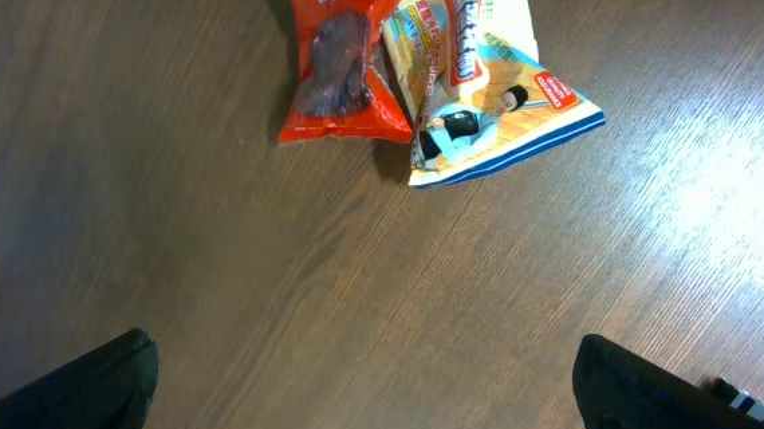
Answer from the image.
Does the packet at [496, 110] sit on the left-hand side of the gripper in this picture? -> No
Seen from my wrist camera, is the packet at [496, 110] above or below my line, and how far (metres)? Digits only. Use signs: + is down. -> -0.002
Does the TCP fall short of the packet at [496, 110] after 0.1 metres along its heading? -> Yes
